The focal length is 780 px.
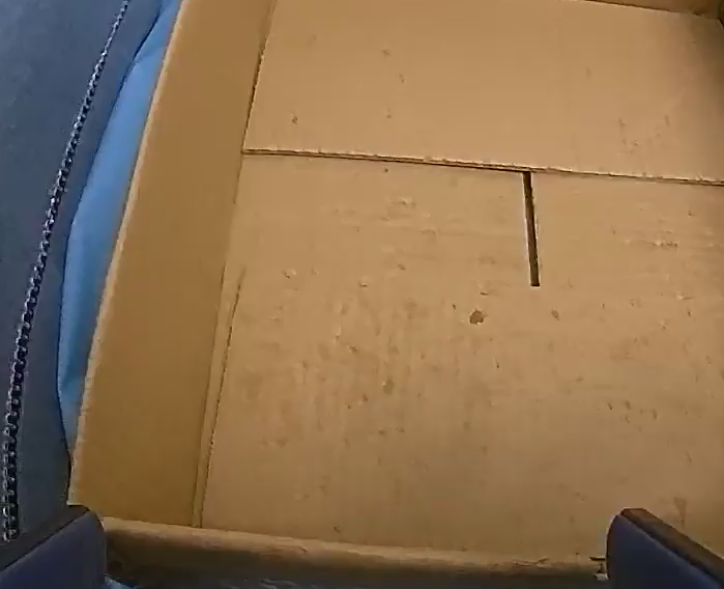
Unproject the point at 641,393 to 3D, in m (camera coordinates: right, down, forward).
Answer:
(0.116, 0.040, 0.303)

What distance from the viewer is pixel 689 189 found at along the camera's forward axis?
13.95 inches

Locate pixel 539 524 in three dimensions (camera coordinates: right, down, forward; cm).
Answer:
(6.7, 8.6, 27.7)

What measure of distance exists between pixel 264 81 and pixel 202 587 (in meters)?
0.262

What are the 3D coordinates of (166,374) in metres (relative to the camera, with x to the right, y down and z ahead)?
(-0.066, 0.027, 0.254)

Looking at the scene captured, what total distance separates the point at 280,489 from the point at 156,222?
111mm

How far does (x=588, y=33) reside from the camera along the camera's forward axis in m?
0.406

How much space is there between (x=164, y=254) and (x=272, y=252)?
86 mm

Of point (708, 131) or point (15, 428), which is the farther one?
point (708, 131)

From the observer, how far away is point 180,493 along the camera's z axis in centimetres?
26.1

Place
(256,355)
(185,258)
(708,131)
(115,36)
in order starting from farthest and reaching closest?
(115,36) > (708,131) > (256,355) > (185,258)

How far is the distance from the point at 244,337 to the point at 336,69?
6.17 inches

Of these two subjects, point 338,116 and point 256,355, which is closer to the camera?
point 256,355

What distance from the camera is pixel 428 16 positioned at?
1.346 feet

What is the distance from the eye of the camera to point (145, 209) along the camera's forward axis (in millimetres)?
239

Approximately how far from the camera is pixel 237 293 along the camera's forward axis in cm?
32.8

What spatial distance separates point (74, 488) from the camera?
18.3 centimetres

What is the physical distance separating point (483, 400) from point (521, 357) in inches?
1.03

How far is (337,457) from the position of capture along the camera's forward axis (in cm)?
29.2

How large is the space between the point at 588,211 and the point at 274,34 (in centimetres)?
19.2

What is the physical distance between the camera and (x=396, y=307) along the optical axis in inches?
12.82

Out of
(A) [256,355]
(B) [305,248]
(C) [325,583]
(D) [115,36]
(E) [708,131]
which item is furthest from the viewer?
(D) [115,36]

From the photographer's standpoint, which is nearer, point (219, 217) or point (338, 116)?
point (219, 217)
